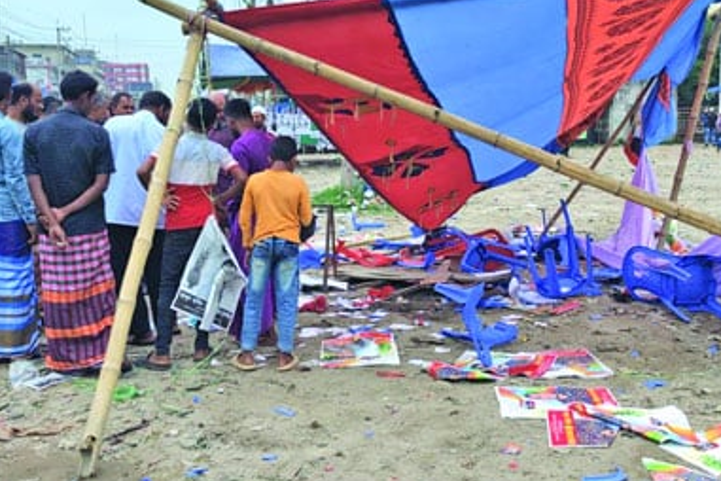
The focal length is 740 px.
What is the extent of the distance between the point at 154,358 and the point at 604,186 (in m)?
2.75

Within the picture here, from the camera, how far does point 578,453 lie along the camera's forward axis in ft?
10.5

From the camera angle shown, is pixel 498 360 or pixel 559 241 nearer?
pixel 498 360

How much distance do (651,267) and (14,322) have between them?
437cm

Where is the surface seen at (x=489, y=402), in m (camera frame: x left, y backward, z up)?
(-0.66, -3.80, -0.82)

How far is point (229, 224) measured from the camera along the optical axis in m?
4.96

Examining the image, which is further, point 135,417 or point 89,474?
point 135,417

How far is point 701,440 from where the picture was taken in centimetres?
325

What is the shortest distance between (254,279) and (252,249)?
18cm

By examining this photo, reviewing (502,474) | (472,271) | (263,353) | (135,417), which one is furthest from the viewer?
(472,271)

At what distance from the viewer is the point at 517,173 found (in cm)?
582

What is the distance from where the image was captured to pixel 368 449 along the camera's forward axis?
11.0 ft

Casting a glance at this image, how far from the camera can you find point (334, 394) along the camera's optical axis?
402 centimetres

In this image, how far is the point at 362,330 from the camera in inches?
203

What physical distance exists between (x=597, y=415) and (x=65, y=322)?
2.88 metres

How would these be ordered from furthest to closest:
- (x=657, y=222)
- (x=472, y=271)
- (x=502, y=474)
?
1. (x=657, y=222)
2. (x=472, y=271)
3. (x=502, y=474)

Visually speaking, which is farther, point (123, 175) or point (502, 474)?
point (123, 175)

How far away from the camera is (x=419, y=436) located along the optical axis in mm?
3456

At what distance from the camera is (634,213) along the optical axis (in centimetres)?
665

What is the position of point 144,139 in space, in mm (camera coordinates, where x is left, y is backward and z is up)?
(1368, -4733, 648)

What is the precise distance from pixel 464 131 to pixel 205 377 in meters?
2.03

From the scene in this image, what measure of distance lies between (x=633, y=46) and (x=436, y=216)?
7.36ft

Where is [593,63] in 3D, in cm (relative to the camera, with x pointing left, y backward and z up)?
(-142, -438, 108)
